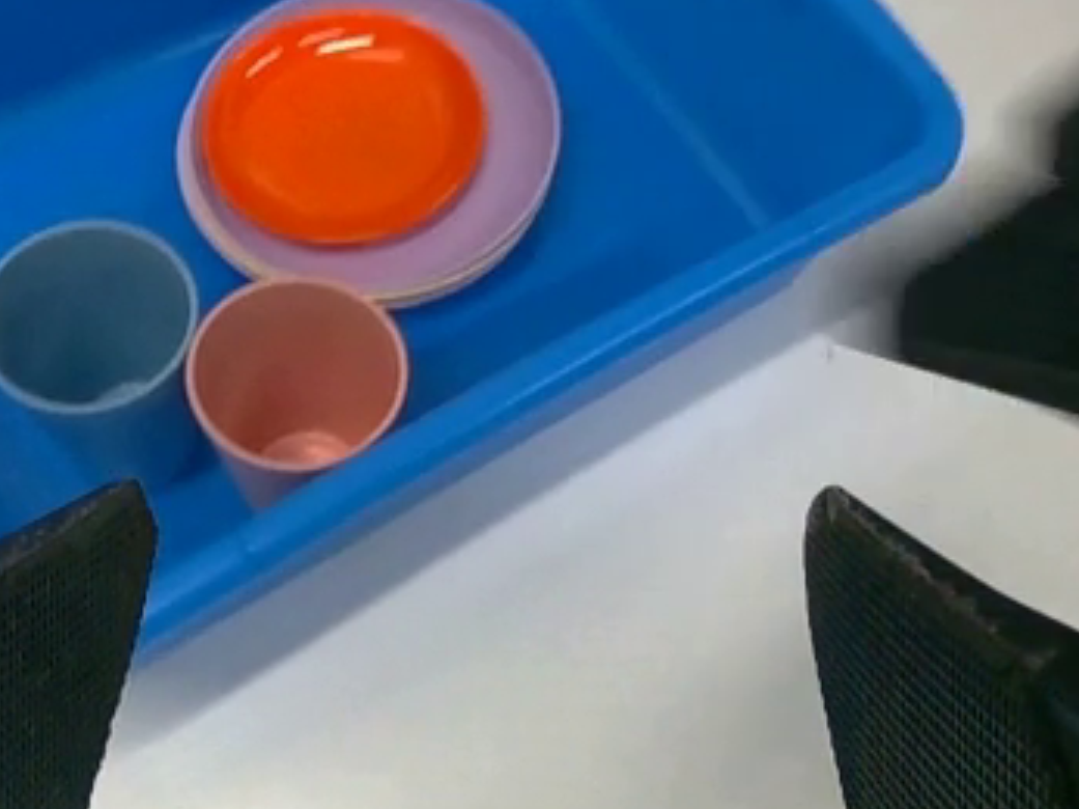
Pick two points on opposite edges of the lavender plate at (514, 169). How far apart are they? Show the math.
True size ≈ 19.7 cm
Edges: (195, 97), (553, 177)
Size in pixels = √((553 − 195)² + (177 − 97)²) = 367 px
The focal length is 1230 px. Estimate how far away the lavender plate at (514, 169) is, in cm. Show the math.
Depth = focal length × true size ÷ size in pixels = 1230 × 19.7 ÷ 367 = 66.0 cm
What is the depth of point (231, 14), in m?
0.717
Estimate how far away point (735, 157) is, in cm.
70.9
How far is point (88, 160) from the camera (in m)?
0.673
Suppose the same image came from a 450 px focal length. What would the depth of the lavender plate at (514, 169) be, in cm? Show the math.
Depth = focal length × true size ÷ size in pixels = 450 × 19.7 ÷ 367 = 24.2 cm
